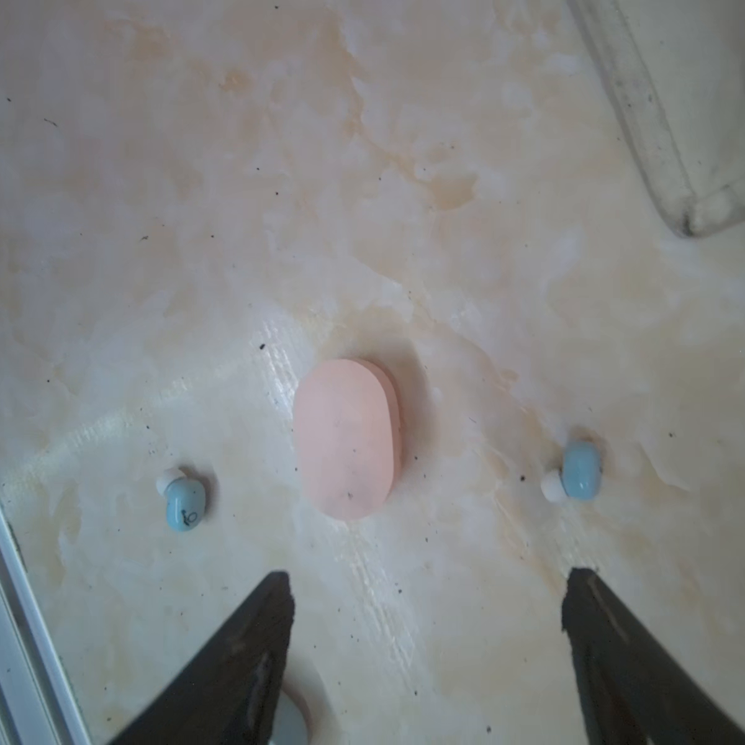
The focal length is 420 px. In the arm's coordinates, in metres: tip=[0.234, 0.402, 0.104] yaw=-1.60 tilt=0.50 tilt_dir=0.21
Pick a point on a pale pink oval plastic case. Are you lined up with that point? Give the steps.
Pale pink oval plastic case: pixel (344, 401)
Going straight down, the gripper lands at: (452, 489)
Error right in the image ≈ -0.041 m
Error up in the image ≈ 0.036 m
Image right, in the arm's axes = (cos(yaw), sin(yaw)) = (cos(-1.60), sin(-1.60)) = (-0.029, -1.000)
Image up, in the arm's axes = (-sin(yaw), cos(yaw)) = (1.000, -0.029)
Move = error right × image right + error up × image up = -0.041 × (-0.029, -1.000) + 0.036 × (1.000, -0.029) = (0.037, 0.040) m
Target = tip + move = (0.234, 0.402) + (0.037, 0.040) = (0.271, 0.442) m
Length of the move = √(0.037² + 0.040²) = 0.054 m
Lined up (within 0.02 m)? 0.054 ≥ 0.02, so no
